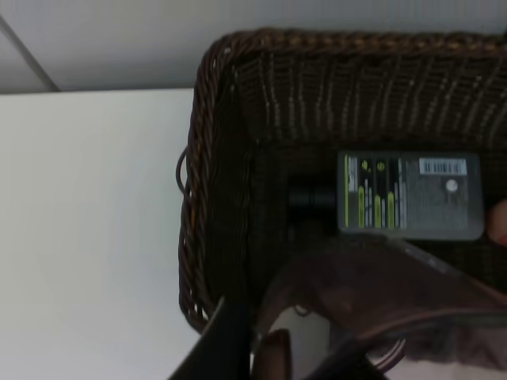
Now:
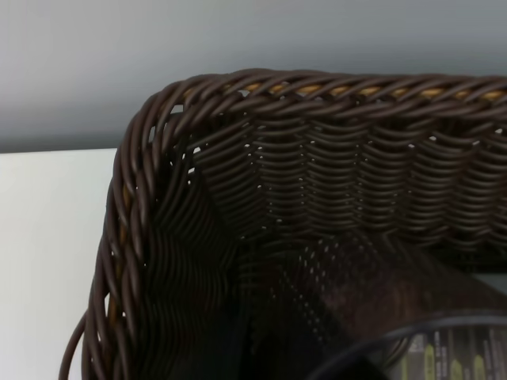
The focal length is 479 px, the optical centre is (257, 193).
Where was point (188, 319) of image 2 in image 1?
[230, 169]
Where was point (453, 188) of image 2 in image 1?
[378, 102]
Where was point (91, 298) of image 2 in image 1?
[189, 139]
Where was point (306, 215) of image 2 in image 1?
[295, 125]
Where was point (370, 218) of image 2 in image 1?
[333, 125]
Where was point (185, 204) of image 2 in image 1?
[228, 105]
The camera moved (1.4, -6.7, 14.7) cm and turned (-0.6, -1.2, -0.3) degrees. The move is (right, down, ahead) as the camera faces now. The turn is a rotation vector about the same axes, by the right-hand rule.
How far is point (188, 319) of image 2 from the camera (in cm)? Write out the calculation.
In image 1: (230, 169)
Lens distortion: small
Corrected for the turn = (230, 169) rotated by (0.6, 1.2, 0.3) degrees = (240, 164)
Shift in y = 164 - 319 = -155 px
Pixels from centre = 164 - 193 = -29 px
Depth = (focal length × move down - pixels from centre × move ahead) / shift = (479 × (-6.7) - (-29) × 14.7) / (-155) = (-3209.3 - (-426.3)) / (-155) = -2783 / (-155) = 18.0 cm
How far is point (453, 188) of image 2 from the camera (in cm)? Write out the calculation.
In image 1: (378, 102)
Lens distortion: small
Corrected for the turn = (378, 102) rotated by (0.6, 1.2, 0.3) degrees = (389, 97)
Shift in y = 97 - 188 = -91 px
Pixels from centre = 97 - 193 = -96 px
Depth = (focal length × move down - pixels from centre × move ahead) / shift = (479 × (-6.7) - (-96) × 14.7) / (-91) = (-3209.3 - (-1411.2)) / (-91) = -1798.1 / (-91) = 19.8 cm
